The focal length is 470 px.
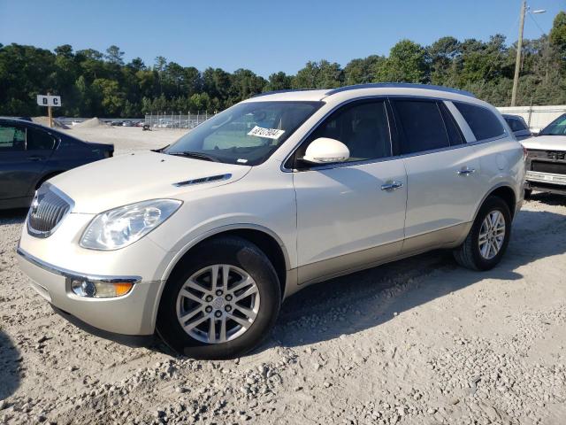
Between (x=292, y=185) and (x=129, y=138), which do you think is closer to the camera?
(x=292, y=185)

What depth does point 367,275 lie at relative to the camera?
4.79 m

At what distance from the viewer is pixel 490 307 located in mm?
4086

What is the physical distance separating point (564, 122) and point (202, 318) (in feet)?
31.3

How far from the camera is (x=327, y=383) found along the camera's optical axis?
2900 mm

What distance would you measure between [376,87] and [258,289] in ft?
7.04

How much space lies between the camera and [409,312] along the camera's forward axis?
3.97m

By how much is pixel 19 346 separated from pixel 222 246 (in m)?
1.62

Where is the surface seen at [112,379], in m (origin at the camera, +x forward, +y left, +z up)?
(2.88, 1.05, -1.03)

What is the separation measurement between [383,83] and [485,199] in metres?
1.64

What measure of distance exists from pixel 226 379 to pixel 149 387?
46 centimetres

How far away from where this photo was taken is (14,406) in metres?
2.60

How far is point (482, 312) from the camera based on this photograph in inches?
157

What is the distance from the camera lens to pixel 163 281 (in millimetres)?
2789

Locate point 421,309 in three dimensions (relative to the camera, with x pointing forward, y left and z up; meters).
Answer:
(4.03, -1.19, -0.83)

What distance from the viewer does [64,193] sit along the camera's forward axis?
315cm

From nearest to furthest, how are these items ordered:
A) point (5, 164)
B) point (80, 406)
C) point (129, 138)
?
point (80, 406), point (5, 164), point (129, 138)

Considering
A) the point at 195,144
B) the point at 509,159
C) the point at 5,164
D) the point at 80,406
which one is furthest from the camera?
the point at 5,164

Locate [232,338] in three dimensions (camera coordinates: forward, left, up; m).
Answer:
(3.11, 0.34, -0.84)

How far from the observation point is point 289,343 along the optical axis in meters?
3.38

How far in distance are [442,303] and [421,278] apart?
2.02 feet

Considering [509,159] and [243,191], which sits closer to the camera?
[243,191]

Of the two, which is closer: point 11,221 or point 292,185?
point 292,185
